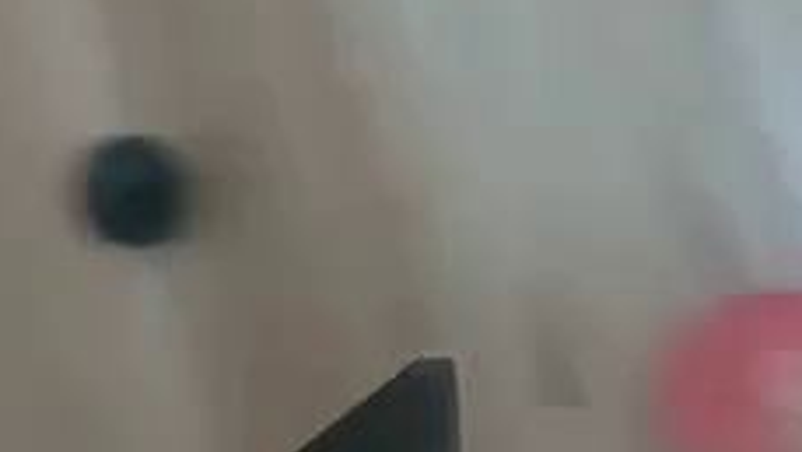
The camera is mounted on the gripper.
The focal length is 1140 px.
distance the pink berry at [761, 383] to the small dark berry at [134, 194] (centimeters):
8.5
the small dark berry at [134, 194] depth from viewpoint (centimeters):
15.3
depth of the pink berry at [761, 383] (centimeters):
13.3
